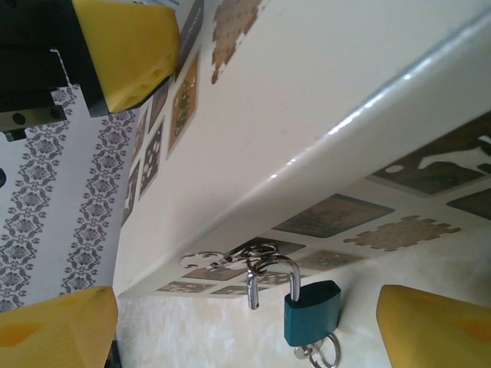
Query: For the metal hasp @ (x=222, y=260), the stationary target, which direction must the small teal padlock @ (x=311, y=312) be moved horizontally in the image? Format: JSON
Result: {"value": "left"}
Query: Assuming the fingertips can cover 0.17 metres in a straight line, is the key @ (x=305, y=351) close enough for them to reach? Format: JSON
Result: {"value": true}
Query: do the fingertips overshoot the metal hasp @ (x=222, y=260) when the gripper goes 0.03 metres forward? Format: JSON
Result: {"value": true}
